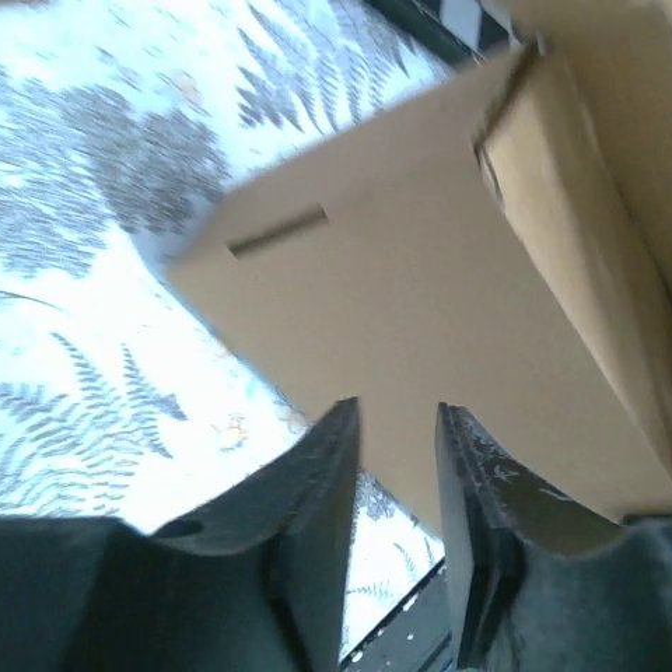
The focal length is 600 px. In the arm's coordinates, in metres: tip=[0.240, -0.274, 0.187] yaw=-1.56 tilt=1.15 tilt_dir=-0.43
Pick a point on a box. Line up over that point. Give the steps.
Box: at (486, 259)
Spot straight below the gripper: (141, 410)
Gap right in the image ≈ 0.035 m
Gap up in the image ≈ 0.046 m
Image right, in the arm's axes = (cos(yaw), sin(yaw)) = (cos(-1.56), sin(-1.56)) = (0.011, -1.000)
Image up, in the arm's axes = (-sin(yaw), cos(yaw)) = (1.000, 0.011)
Move = gap right * image right + gap up * image up = 0.035 * (0.011, -1.000) + 0.046 * (1.000, 0.011) = (0.046, -0.034) m
Goal = tip + move = (0.240, -0.274) + (0.046, -0.034) = (0.286, -0.308) m
Distance to move = sqrt(0.046^2 + (-0.034)^2) = 0.057 m
Lined up already (within 0.02 m)? 0.057 >= 0.02, so no
